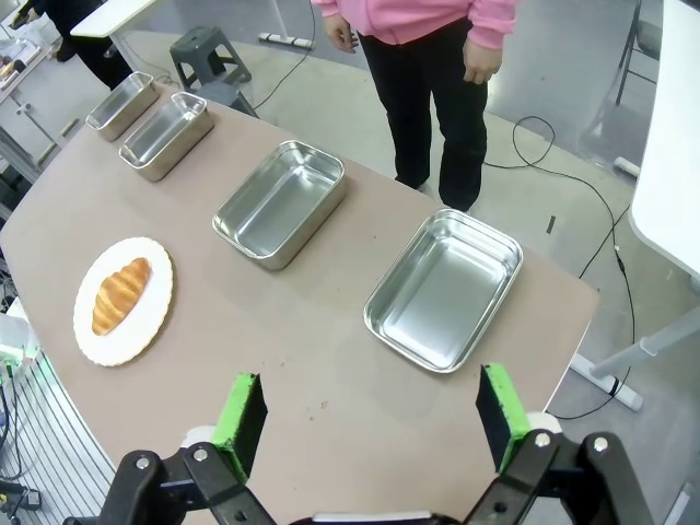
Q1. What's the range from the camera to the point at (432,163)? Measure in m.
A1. ~1.626m

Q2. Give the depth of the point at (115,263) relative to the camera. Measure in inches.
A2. ~23.3in

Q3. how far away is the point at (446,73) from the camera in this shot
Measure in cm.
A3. ~86.9cm

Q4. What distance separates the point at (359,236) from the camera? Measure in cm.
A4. ~53.9cm

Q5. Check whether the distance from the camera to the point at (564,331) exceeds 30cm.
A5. Yes

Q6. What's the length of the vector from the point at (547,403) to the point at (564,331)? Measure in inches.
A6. ~3.5in

